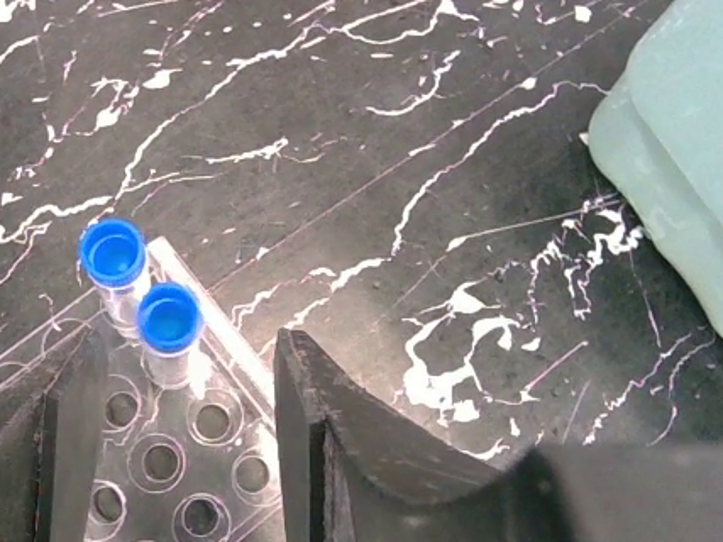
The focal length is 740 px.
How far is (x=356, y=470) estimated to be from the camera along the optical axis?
0.251 feet

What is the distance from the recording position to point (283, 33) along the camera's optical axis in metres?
0.25

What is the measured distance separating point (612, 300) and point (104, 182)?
168 millimetres

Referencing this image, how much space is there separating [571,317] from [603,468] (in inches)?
8.62

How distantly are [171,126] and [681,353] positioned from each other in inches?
7.03

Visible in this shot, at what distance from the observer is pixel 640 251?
10.21 inches

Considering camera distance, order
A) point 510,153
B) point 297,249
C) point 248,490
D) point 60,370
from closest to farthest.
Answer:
point 60,370 → point 248,490 → point 297,249 → point 510,153

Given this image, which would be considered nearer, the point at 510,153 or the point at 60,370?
the point at 60,370

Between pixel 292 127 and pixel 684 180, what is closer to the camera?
pixel 684 180

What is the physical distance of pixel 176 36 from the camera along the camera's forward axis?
0.25 metres

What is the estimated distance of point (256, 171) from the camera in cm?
23.9

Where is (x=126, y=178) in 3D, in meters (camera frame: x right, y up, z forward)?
(-0.077, 0.030, 0.230)

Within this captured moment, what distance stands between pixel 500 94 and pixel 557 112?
0.067 feet

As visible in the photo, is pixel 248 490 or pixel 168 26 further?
pixel 168 26

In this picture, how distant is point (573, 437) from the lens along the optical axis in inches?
9.41

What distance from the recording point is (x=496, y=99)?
0.26 m

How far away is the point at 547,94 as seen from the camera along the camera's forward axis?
268 mm

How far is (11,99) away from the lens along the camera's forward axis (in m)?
0.23

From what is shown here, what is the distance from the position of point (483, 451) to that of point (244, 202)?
0.11m

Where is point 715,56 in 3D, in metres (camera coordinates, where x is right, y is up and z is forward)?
(0.082, 0.051, 0.189)

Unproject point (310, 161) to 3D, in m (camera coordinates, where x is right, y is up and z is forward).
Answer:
(-0.018, 0.036, 0.244)

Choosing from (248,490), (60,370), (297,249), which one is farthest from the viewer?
(297,249)

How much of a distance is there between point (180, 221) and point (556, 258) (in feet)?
0.40
